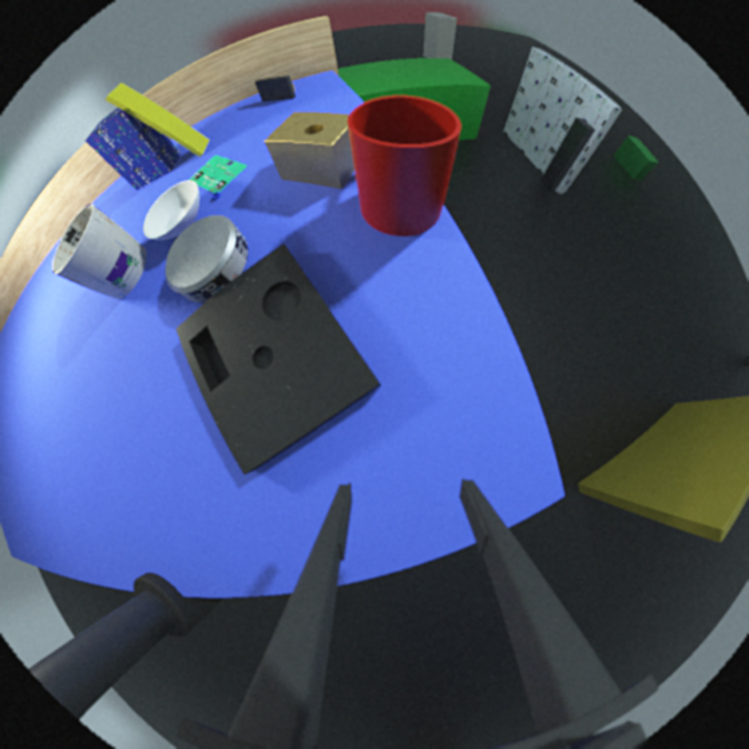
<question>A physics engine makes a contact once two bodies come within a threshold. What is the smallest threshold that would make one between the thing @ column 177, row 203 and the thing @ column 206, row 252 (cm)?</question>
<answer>2.0</answer>
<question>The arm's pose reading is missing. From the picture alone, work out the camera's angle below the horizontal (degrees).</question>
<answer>82</answer>
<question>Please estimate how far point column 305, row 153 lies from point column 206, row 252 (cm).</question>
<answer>12.9</answer>
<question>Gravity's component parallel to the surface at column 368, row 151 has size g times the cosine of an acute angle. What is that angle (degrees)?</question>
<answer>0</answer>
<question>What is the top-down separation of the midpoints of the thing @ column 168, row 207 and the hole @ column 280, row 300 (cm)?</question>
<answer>20.7</answer>
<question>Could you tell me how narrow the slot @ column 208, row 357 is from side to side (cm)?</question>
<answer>2.4</answer>
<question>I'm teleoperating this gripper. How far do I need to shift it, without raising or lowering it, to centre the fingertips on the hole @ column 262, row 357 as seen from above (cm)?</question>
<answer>12.7</answer>
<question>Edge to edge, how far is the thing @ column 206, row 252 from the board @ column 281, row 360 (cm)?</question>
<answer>0.5</answer>
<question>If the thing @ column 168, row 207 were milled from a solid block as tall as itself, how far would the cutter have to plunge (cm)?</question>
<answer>2.6</answer>
